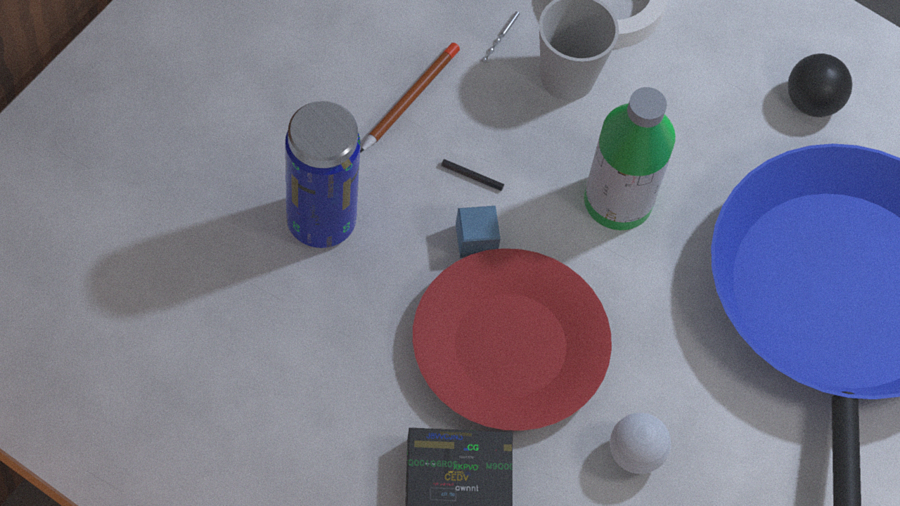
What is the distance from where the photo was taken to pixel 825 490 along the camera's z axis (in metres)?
1.547

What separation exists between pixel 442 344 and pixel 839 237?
365 mm

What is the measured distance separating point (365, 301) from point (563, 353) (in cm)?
17.1

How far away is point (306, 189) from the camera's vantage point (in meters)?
1.525

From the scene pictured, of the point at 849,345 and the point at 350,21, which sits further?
the point at 350,21

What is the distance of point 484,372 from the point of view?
1570 mm

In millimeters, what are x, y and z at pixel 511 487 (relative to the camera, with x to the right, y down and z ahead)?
(49, 185, 1501)

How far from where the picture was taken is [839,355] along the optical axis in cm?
160.0

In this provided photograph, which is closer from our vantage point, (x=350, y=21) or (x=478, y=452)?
(x=478, y=452)

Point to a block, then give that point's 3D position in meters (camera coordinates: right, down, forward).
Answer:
(477, 230), at (0.023, -0.019, 1.598)

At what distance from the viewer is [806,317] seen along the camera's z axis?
1614 mm

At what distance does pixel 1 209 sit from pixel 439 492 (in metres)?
0.451

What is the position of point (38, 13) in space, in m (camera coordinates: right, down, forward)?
(-0.362, -0.210, 1.669)

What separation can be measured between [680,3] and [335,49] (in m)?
0.324

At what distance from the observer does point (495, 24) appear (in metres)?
1.733

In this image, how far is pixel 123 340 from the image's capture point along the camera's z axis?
5.136ft

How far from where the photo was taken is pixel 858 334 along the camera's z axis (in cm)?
161.0

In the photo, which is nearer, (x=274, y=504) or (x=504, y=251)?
(x=274, y=504)
